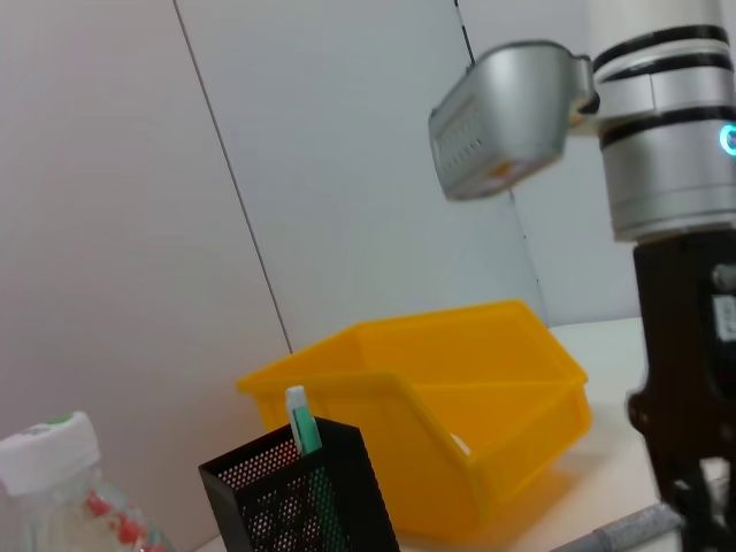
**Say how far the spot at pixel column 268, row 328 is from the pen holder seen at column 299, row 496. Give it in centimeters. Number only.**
31.4

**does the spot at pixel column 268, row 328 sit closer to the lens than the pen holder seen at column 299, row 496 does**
no

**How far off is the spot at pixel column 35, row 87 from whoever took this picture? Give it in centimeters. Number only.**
53.9

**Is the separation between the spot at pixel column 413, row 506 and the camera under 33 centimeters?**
no

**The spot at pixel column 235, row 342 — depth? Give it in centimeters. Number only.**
62.1

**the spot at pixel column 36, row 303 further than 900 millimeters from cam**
no

